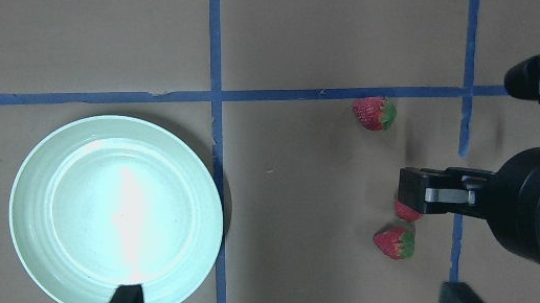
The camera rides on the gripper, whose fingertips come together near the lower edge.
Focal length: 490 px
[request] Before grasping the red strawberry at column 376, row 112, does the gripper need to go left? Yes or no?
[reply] no
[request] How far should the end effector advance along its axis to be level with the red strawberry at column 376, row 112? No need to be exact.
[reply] It's 29 cm.
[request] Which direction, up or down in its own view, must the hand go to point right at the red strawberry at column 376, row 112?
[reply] Go up.
